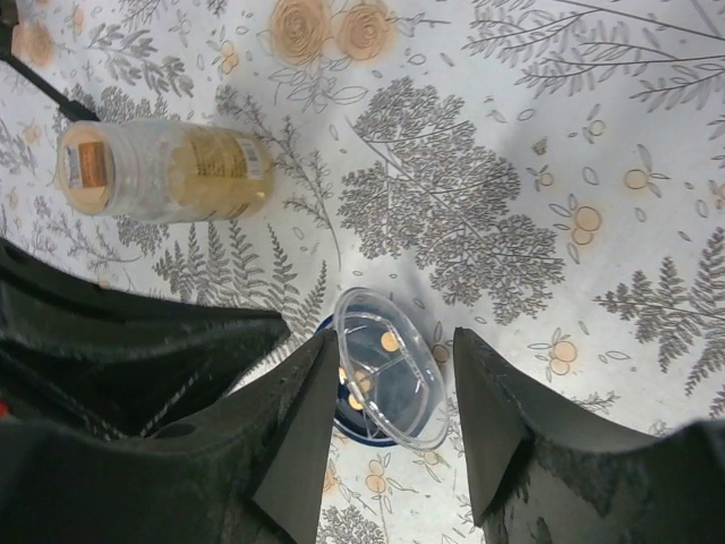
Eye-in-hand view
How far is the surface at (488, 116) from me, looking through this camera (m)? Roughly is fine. I'd say 0.22m.
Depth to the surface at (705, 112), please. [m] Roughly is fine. It's roughly 0.18m from the lens.
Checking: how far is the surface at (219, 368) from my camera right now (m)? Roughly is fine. It's roughly 0.22m from the lens.
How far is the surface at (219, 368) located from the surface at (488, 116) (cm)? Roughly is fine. Just about 16cm.
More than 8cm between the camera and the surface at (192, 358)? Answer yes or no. Yes
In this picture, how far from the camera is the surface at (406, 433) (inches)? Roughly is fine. Estimated at 10in.
